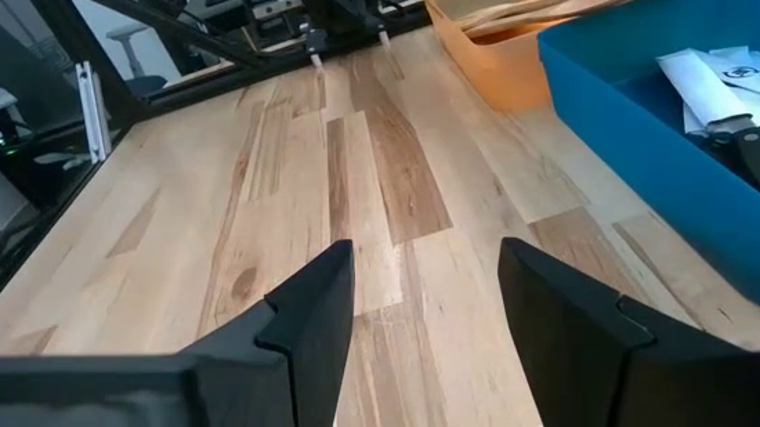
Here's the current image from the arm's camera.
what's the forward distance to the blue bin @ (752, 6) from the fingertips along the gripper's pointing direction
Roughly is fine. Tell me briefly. Roughly 11 inches ahead of the tips.
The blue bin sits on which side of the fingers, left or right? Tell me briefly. From what I can see, right.
